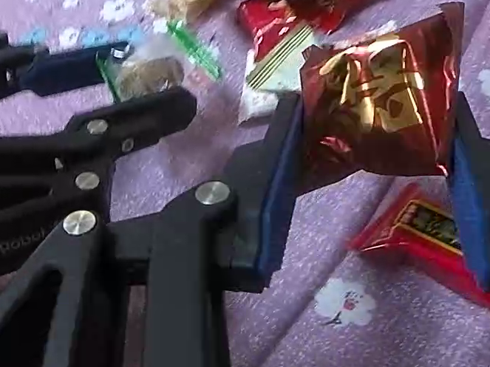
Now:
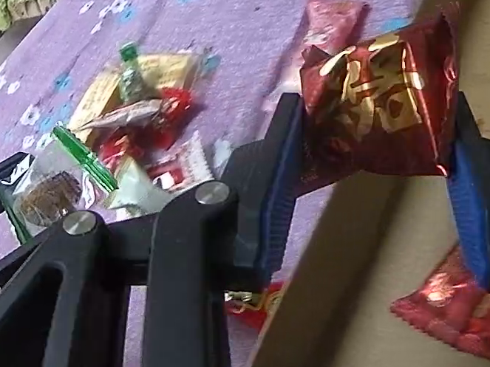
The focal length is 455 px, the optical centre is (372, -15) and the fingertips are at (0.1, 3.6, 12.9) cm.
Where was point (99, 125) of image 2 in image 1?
out of view
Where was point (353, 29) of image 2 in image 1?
out of view
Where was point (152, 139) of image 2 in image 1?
[313, 16]
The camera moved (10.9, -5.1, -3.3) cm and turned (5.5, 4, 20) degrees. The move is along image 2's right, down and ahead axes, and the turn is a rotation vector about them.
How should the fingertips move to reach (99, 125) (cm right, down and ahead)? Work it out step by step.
Same point in image 1: out of view, so can't triangulate
Depth ≈ 24.7 cm
Right of the camera ≈ -17.8 cm
Down from the camera ≈ 9.1 cm
From the fingertips = (right, down, depth) - fingertips = (-17.8, 9.1, 24.7) - (0.1, 3.6, 12.9) = (-17.9, 5.5, 11.8) cm
Would closing now pinch that exact spot? no
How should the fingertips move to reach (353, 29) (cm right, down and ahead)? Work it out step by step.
Same point in image 1: out of view, so can't triangulate
Depth ≈ 28.8 cm
Right of the camera = (x - centre x) · depth / focal length = (353 - 372) · 28.8 / 455 = -1.2 cm
Down from the camera = (y - centre y) · depth / focal length = (29 - (-15)) · 28.8 / 455 = 2.8 cm
From the fingertips = (right, down, depth) - fingertips = (-1.2, 2.8, 28.8) - (0.1, 3.6, 12.9) = (-1.3, -0.8, 15.9) cm
Would closing now pinch that exact spot? no
